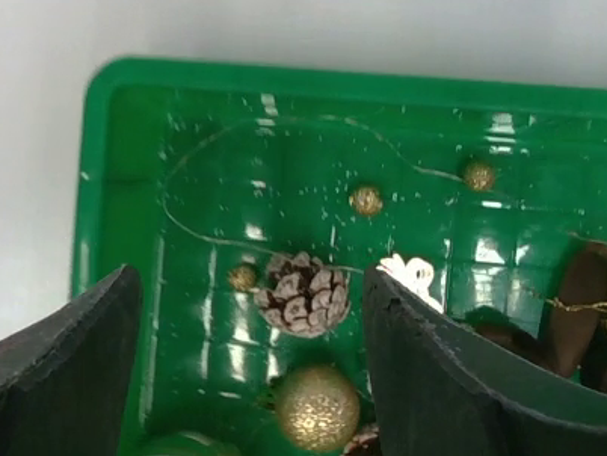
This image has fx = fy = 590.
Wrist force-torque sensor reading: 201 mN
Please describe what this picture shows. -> A green tray on a pale surface holds a pinecone with pale-tipped scales, gold glittery balls, a thin string and other small items, with dark gripper fingers in the foreground.
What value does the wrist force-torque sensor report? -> 201 mN
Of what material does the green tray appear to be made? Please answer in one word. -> Plastic
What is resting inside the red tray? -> The tray is green, not red.
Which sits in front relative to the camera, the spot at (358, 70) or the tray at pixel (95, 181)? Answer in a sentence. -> The tray at pixel (95, 181) is closest.
